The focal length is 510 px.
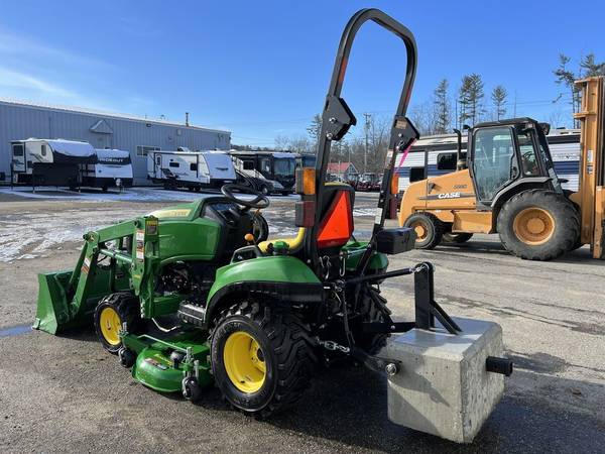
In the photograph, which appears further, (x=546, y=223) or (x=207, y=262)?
(x=546, y=223)

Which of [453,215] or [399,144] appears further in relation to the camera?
[453,215]

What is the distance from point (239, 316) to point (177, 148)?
40534mm

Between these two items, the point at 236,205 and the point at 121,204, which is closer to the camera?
the point at 236,205

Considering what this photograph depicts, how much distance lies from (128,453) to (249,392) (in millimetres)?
781

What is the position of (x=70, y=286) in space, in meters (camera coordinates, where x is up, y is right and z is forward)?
(-0.58, -2.29, 5.05)

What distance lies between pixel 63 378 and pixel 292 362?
79.6 inches

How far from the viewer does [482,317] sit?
220 inches

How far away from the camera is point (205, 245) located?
13.0ft

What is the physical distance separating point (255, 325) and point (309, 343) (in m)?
0.35

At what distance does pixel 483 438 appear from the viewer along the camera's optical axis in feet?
9.87

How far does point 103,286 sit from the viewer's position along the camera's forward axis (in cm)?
521

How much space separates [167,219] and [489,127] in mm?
7360

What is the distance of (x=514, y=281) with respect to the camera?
741 centimetres

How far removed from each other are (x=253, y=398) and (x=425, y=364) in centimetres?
112

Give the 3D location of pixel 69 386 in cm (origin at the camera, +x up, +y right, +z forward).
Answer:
(-118, -173, 380)

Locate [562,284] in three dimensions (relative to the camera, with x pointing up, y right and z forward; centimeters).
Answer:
(-81, 367, 726)

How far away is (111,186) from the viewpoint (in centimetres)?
2959

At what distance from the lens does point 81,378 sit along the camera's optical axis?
394cm

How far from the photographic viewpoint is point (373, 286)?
456cm

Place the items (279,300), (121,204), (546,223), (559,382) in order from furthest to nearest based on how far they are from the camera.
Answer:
(121,204) > (546,223) > (559,382) > (279,300)

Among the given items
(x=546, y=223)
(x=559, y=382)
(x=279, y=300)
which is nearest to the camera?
(x=279, y=300)

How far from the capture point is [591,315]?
18.6 ft
